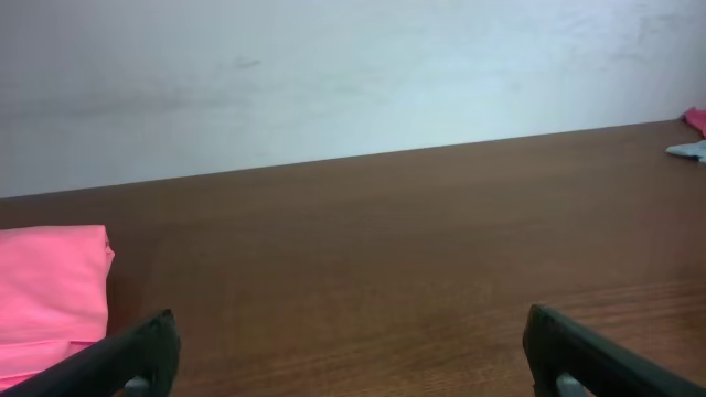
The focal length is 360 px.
Query: For alignment with the pink cloth located at (55, 258), is a rightward move of the end effector required? Yes or no?
Result: No
Query: Is the pink cloth located at (55, 258) still farther away than 13 in along the line the tool tip is pointing? Yes or no?
Result: No
